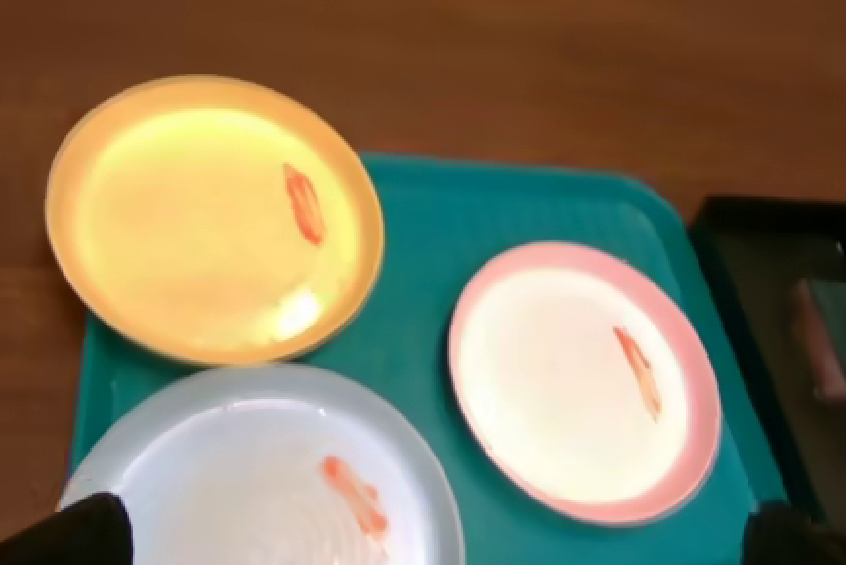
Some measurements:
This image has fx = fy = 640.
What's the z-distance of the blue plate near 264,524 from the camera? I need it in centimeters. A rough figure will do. Approximately 31 cm.
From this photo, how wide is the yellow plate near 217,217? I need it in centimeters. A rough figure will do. Best guess: 18 cm.
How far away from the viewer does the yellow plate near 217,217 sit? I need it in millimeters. Its depth is about 382 mm.
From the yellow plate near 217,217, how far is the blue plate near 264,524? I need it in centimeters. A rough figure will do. ~18 cm
